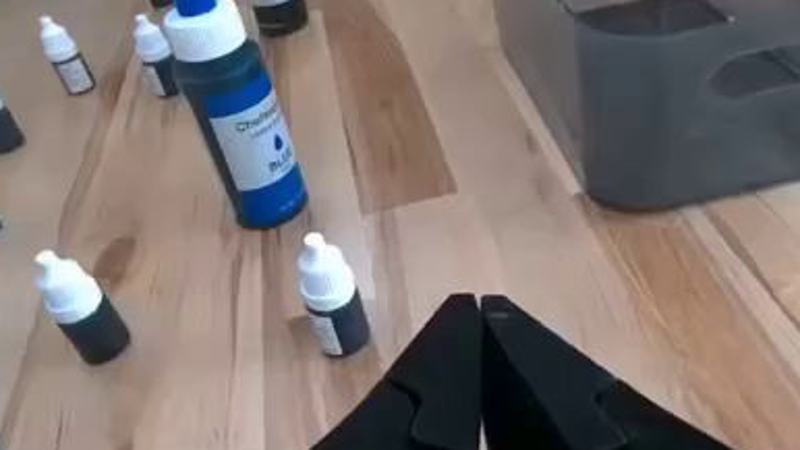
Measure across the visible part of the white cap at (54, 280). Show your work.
True size ≈ 2.5 cm
Edges: (36, 262), (88, 314)
Apparent size = √((88 − 36)² + (314 − 262)²) = 74 px
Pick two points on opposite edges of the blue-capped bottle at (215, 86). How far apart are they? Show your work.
True size ≈ 3.1 cm
Edges: (188, 98), (264, 65)
Apparent size = √((264 − 188)² + (98 − 65)²) = 83 px
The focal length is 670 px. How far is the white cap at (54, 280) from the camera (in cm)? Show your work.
Distance = focal length × true size / apparent size = 670 × 2.5 / 74 = 22.6 cm
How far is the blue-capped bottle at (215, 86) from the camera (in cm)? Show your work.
Distance = focal length × true size / apparent size = 670 × 3.1 / 83 = 25.0 cm
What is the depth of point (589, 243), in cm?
26.0
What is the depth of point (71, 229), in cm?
31.5
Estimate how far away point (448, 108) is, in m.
0.348
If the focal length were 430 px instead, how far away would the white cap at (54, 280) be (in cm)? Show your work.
Distance = focal length × true size / apparent size = 430 × 2.5 / 74 = 14.5 cm
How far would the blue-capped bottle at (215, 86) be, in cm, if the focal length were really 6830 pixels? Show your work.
Distance = focal length × true size / apparent size = 6830 × 3.1 / 83 = 255.1 cm
